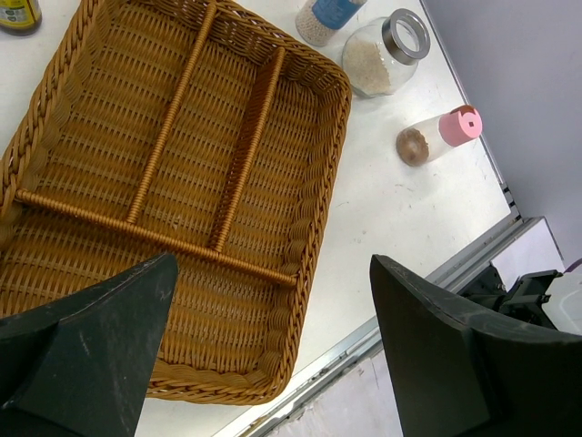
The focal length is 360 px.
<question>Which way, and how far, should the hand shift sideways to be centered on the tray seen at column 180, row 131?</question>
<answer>11.2cm to the left, roughly.</answer>
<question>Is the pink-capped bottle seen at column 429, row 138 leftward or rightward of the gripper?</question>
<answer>Right, no doubt.</answer>
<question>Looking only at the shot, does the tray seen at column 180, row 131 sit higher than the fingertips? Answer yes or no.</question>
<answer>Yes.</answer>
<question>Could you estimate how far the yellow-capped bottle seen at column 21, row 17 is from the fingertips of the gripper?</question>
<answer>Distance is 36.2cm.</answer>
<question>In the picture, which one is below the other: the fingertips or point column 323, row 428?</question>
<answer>Point column 323, row 428 appears below the fingertips in the picture.</answer>
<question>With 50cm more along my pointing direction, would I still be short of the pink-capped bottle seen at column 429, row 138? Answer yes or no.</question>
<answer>no</answer>
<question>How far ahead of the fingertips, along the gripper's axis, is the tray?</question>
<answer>Something like 24.7cm.</answer>
